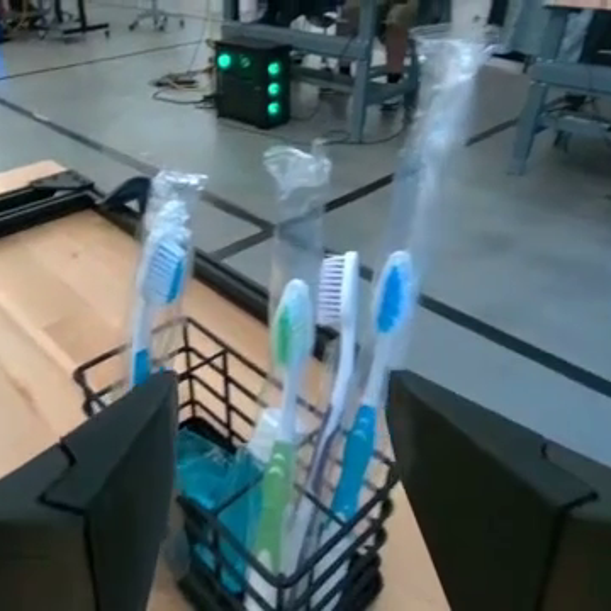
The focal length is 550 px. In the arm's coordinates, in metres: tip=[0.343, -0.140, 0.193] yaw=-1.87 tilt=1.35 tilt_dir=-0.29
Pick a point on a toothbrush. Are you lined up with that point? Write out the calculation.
Toothbrush: pixel (292, 325)
Going straight down, the gripper lands: below the image
Gap right in the image ≈ 0.007 m
Gap up in the image ≈ 0.073 m
Image right, in the arm's axes = (cos(yaw), sin(yaw)) = (cos(-1.87), sin(-1.87)) = (-0.295, -0.956)
Image up, in the arm's axes = (-sin(yaw), cos(yaw)) = (0.956, -0.295)
Move = gap right × image right + gap up × image up = 0.007 × (-0.295, -0.956) + 0.073 × (0.956, -0.295) = (0.068, -0.028) m
Goal = tip + move = (0.343, -0.140) + (0.068, -0.028) = (0.411, -0.168) m
Length of the move = √(0.068² + (-0.028)²) = 0.074 m
Lined up (within 0.02 m)? 0.074 ≥ 0.02, so no
